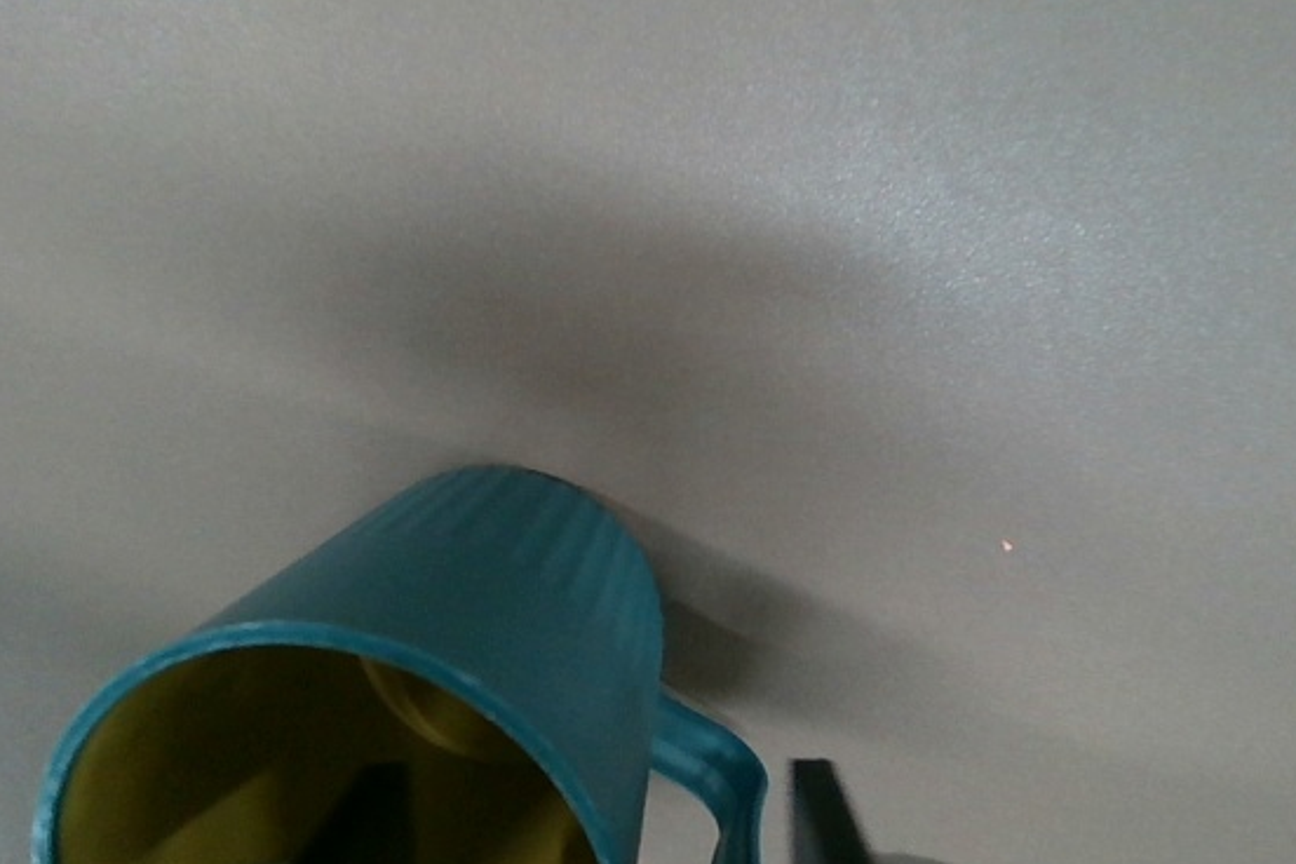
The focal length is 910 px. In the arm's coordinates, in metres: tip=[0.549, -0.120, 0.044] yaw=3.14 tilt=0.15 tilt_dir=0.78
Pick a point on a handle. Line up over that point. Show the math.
Handle: at (729, 862)
Going straight down, the gripper lands at: (632, 678)
Gap right in the picture ≈ 0.023 m
Gap up in the picture ≈ -0.022 m
Picture right, in the arm's axes = (cos(yaw), sin(yaw)) = (cos(3.14), sin(3.14)) = (-1.000, 0.002)
Picture up, in the arm's axes = (-sin(yaw), cos(yaw)) = (-0.002, -1.000)
Move = gap right * picture right + gap up * picture up = 0.023 * (-1.000, 0.002) + (-0.022) * (-0.002, -1.000) = (-0.023, 0.022) m
Target = tip + move = (0.549, -0.120) + (-0.023, 0.022) = (0.526, -0.098) m
Length of the move = sqrt((-0.023)^2 + 0.022^2) = 0.032 m
Lined up to begin with (within 0.02 m)? 0.032 >= 0.02, so no
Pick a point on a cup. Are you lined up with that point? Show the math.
Cup: at (491, 604)
Going straight down, the gripper lands at: (632, 678)
Gap right in the picture ≈ -0.012 m
Gap up in the picture ≈ 0.045 m
Picture right, in the arm's axes = (cos(yaw), sin(yaw)) = (cos(3.14), sin(3.14)) = (-1.000, 0.002)
Picture up, in the arm's axes = (-sin(yaw), cos(yaw)) = (-0.002, -1.000)
Move = gap right * picture right + gap up * picture up = -0.012 * (-1.000, 0.002) + 0.045 * (-0.002, -1.000) = (0.012, -0.045) m
Target = tip + move = (0.549, -0.120) + (0.012, -0.045) = (0.561, -0.165) m
Length of the move = sqrt(0.012^2 + (-0.045)^2) = 0.047 m
Lined up (within 0.02 m)? 0.047 >= 0.02, so no
